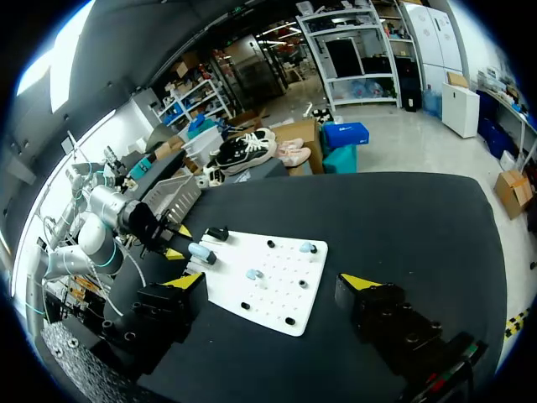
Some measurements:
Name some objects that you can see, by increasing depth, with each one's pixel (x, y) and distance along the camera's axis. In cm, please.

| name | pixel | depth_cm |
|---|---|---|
| white pegboard | [267, 281] | 27.6 |
| white plastic basket | [178, 195] | 51.5 |
| black sneaker | [251, 151] | 77.4 |
| black sneaker | [262, 133] | 83.7 |
| pink sneaker | [290, 158] | 88.6 |
| pink sneaker | [296, 143] | 97.7 |
| cardboard box | [308, 130] | 111.8 |
| blue box | [339, 135] | 113.8 |
| cardboard box | [174, 143] | 201.5 |

